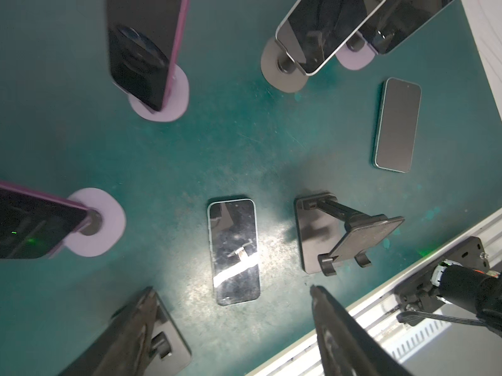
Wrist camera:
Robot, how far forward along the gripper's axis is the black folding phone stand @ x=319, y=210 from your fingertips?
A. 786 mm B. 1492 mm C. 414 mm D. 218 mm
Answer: D. 218 mm
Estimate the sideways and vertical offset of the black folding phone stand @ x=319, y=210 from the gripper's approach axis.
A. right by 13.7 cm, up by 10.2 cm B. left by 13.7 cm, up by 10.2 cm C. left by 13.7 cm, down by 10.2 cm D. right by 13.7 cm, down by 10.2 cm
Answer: D. right by 13.7 cm, down by 10.2 cm
